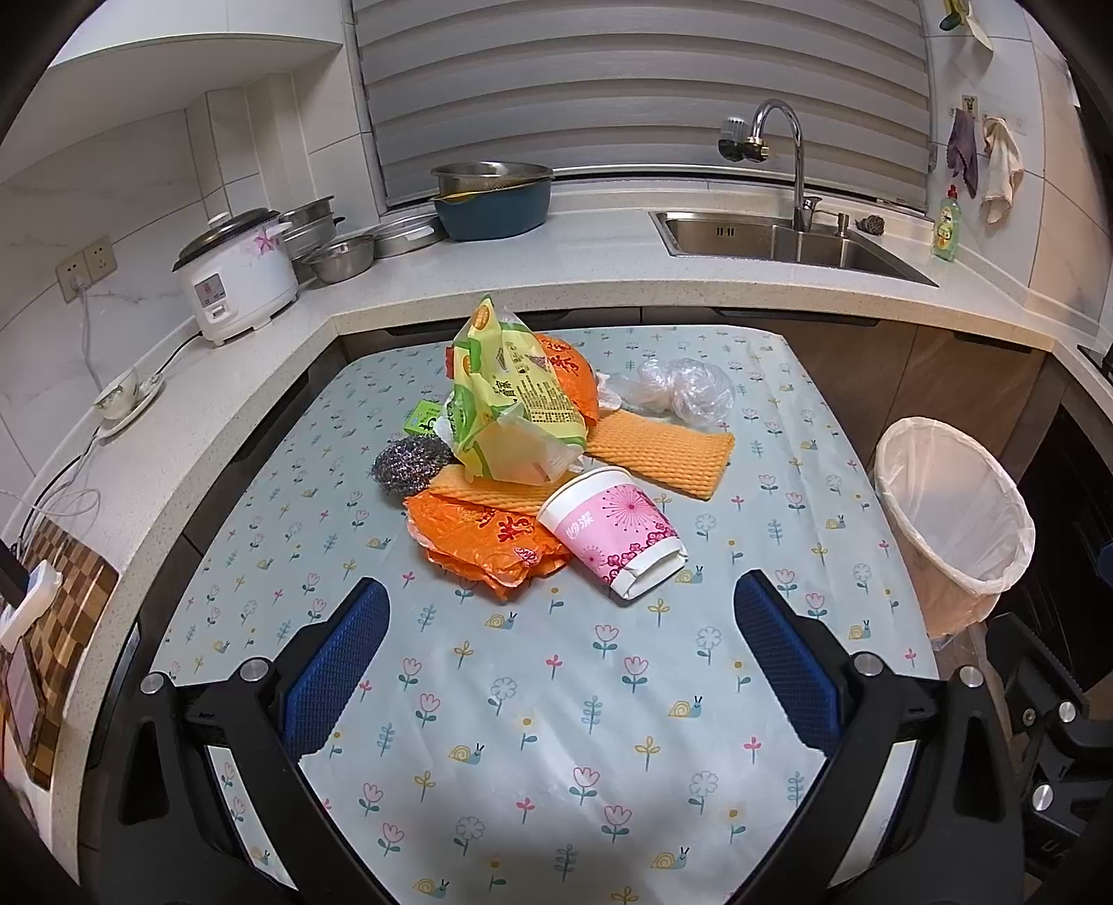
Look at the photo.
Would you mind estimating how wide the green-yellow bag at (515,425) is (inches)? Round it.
About 4 inches.
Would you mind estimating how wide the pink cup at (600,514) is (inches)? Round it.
About 4 inches.
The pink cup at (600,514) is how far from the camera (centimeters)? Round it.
About 29 centimeters.
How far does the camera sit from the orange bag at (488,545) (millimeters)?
About 286 millimeters.
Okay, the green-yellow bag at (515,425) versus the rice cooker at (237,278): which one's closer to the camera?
The green-yellow bag.
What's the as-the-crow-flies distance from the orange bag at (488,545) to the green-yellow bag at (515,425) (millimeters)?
About 84 millimeters.
